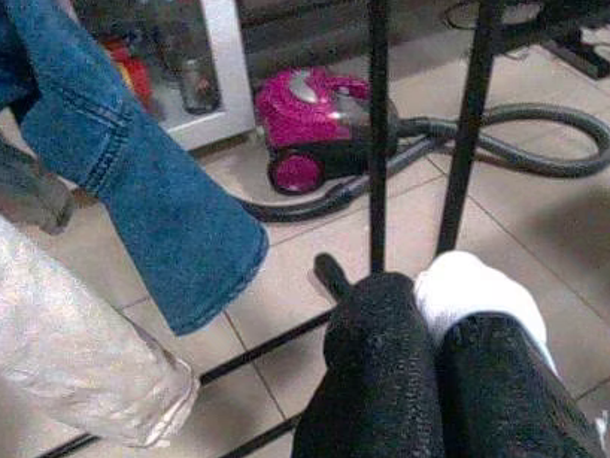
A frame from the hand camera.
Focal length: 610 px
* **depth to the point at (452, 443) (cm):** 6.4
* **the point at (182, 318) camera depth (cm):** 43.2
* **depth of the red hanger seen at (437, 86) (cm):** Not in this picture
